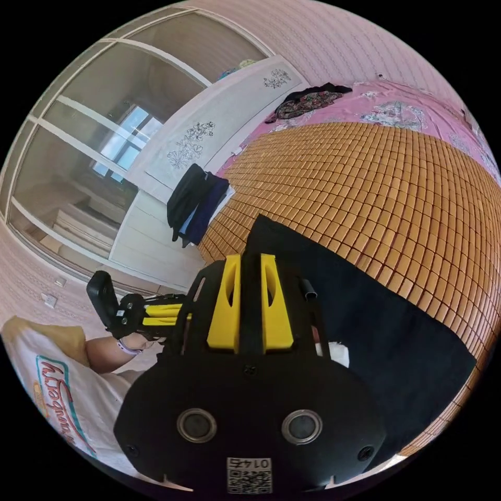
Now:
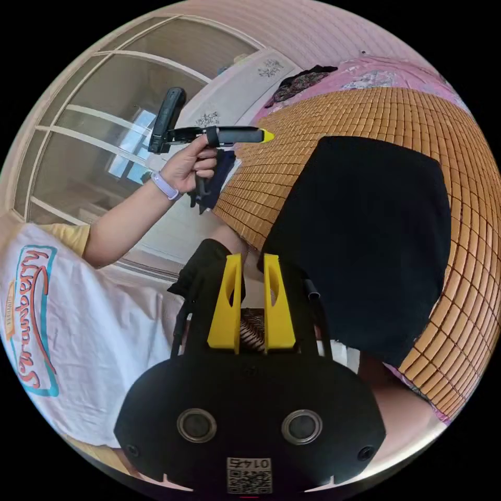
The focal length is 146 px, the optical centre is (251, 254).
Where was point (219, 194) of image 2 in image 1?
[206, 229]
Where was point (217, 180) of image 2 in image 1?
[205, 211]
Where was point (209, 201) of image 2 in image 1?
[193, 235]
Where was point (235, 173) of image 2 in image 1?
[226, 206]
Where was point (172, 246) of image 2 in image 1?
[151, 266]
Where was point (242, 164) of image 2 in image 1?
[235, 195]
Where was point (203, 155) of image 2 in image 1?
moved
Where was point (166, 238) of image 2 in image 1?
[145, 258]
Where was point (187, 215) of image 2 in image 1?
[168, 235]
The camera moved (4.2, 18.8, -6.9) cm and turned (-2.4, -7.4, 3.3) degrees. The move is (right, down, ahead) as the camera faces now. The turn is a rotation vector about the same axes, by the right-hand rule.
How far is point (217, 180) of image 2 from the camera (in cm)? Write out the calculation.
Same point in image 1: (205, 211)
Lens distortion: too large to triangulate
Depth ≈ 69.0 cm
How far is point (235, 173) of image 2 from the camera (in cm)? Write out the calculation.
Same point in image 1: (226, 206)
Lens distortion: too large to triangulate
Depth ≈ 71.5 cm
